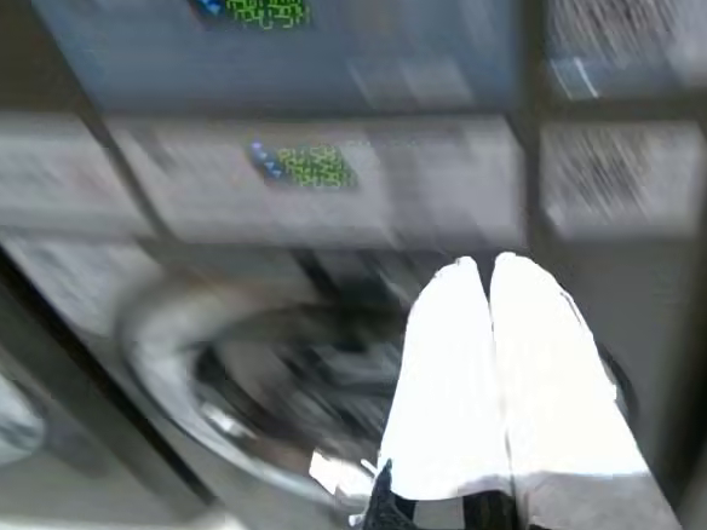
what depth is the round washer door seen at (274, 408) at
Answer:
92 centimeters.
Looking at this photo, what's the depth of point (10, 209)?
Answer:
69 centimeters.
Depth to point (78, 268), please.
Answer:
74 centimeters.
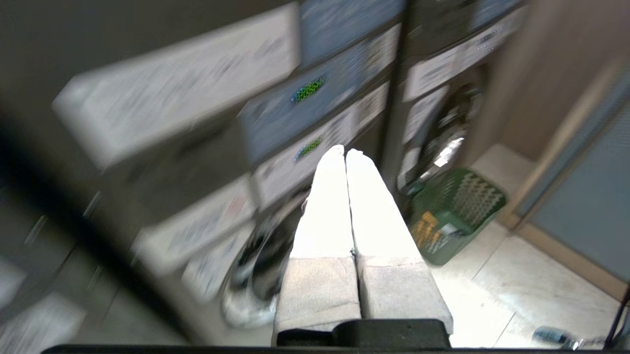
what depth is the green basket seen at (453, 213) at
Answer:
166 centimeters.
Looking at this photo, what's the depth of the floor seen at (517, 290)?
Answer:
148 centimeters.
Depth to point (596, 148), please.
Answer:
118 centimeters.
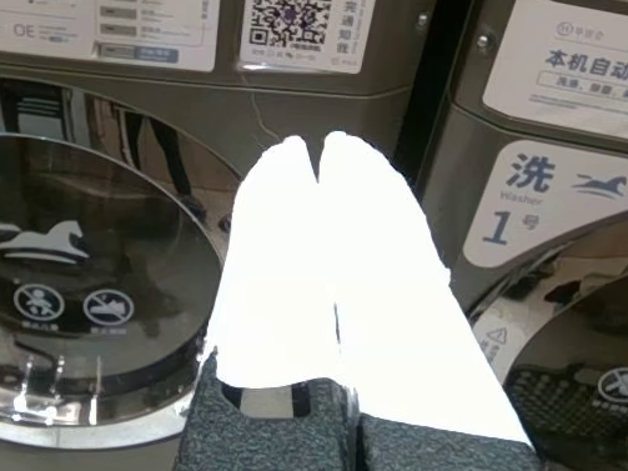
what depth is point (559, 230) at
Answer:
76 centimeters.
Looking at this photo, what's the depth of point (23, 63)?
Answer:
65 centimeters.
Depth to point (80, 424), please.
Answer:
99 centimeters.
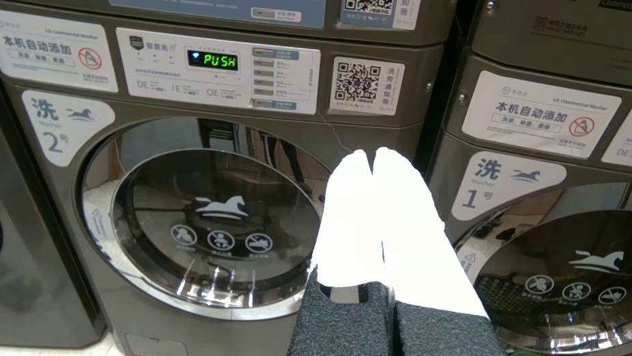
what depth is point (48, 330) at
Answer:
120 centimeters.
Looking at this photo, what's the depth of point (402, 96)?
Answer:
65 centimeters.
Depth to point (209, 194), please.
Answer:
82 centimeters.
